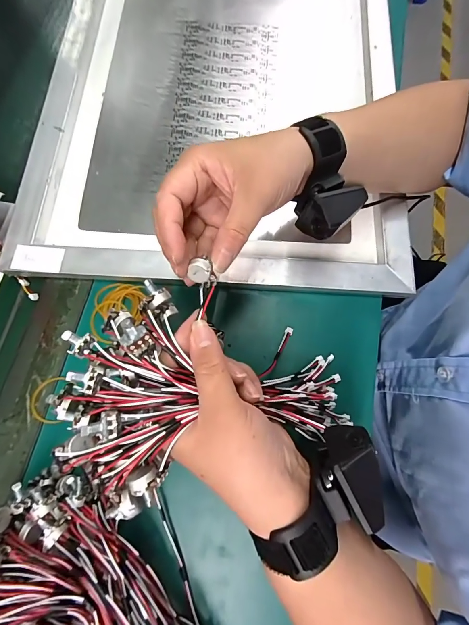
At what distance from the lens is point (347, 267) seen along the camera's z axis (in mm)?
312

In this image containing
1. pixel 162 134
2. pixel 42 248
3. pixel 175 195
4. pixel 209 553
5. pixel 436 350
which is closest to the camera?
pixel 175 195

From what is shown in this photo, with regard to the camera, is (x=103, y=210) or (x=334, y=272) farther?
(x=103, y=210)

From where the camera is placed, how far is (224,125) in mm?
368

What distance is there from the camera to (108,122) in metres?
0.374

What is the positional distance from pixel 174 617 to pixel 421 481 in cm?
21.1

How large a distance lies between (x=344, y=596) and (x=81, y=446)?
175 mm

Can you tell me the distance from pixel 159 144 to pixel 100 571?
16.08 inches

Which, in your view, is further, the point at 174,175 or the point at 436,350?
the point at 436,350

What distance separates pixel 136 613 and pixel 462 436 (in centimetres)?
25.8

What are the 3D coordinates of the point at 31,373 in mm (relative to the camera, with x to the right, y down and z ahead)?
(-196, 56, 320)

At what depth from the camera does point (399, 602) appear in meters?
0.215

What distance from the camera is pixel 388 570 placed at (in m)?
0.230

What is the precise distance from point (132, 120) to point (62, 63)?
10.1 cm

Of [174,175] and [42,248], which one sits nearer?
[174,175]

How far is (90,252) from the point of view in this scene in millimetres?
322

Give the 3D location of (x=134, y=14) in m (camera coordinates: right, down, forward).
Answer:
(-0.135, -0.408, 0.399)

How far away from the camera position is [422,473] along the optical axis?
0.786ft

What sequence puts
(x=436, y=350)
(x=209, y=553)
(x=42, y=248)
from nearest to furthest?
(x=436, y=350) → (x=209, y=553) → (x=42, y=248)

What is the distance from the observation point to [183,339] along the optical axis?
0.207 meters

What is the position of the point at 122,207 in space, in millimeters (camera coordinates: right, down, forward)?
(-125, -123, 351)

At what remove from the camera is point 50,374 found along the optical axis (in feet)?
1.042

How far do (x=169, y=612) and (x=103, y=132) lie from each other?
469mm
